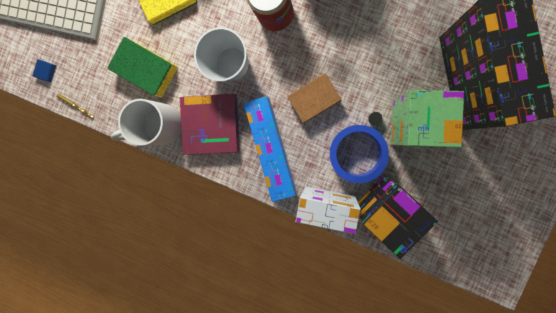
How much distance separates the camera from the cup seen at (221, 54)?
0.826 m.
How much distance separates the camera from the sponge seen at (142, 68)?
0.807 m.
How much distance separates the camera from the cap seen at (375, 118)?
0.782 m.
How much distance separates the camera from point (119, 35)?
0.852 m.
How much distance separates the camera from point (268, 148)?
0.784 m.
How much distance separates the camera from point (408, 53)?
0.791 m.
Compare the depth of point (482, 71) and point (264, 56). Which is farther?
Point (264, 56).
